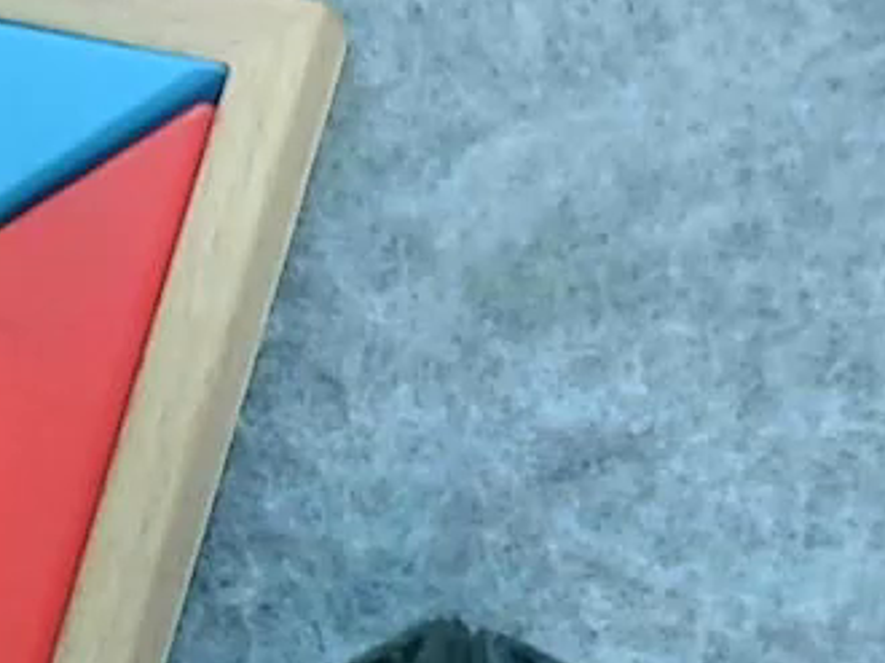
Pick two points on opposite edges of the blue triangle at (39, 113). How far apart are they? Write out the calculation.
Actual size: about 2.2 cm
Opposite edges: (20, 210), (55, 34)
Size in pixels = sqrt((55 - 20)^2 + (210 - 34)^2) = 179 px
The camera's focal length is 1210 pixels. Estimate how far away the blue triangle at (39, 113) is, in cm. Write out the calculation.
Depth = focal length * actual size / size in pixels = 1210 * 2.2 / 179 = 14.9 cm
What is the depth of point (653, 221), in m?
0.14
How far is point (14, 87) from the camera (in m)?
0.14
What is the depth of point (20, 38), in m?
0.15
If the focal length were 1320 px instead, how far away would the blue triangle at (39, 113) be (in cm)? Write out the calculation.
Depth = focal length * actual size / size in pixels = 1320 * 2.2 / 179 = 16.2 cm
